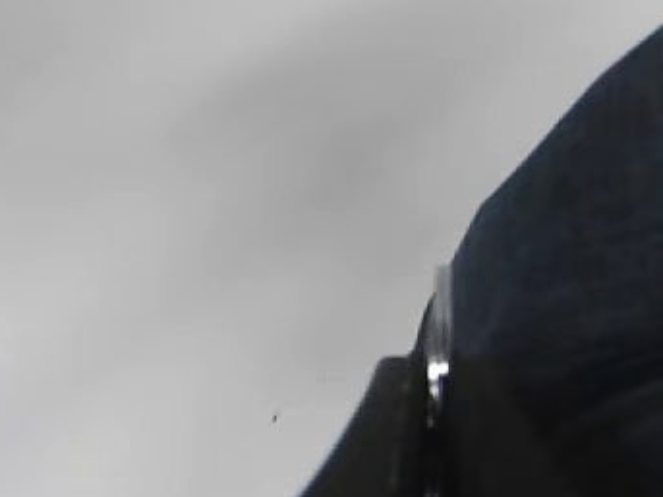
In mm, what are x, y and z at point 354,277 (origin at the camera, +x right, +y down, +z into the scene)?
(8, 11, 345)

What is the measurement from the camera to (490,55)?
0.41 m

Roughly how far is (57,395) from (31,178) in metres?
0.10

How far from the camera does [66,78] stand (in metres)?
0.42

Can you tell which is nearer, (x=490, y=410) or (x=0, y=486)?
(x=490, y=410)

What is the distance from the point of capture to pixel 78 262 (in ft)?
1.18

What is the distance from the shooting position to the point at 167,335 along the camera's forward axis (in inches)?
13.25

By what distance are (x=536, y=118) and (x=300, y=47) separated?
0.365 feet

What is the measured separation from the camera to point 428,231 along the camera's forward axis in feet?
1.17

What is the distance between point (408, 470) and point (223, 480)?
8.66 inches

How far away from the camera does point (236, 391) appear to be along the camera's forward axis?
32.0cm

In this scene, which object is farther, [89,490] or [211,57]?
[211,57]

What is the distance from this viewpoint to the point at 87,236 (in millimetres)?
366

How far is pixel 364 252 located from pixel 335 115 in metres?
0.07

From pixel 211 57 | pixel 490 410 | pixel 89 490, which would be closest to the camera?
pixel 490 410

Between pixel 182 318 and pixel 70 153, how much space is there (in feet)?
0.32

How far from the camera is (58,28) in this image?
44.2cm

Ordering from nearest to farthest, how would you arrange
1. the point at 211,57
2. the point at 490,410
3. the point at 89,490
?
the point at 490,410 → the point at 89,490 → the point at 211,57

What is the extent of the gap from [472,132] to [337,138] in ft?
0.18

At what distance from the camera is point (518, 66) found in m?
0.41

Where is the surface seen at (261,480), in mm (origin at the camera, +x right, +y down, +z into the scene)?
(-21, 72, 300)

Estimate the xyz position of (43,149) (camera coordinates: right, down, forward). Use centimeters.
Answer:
(-11.4, -4.0, 39.6)

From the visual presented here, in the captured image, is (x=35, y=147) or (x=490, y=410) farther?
(x=35, y=147)
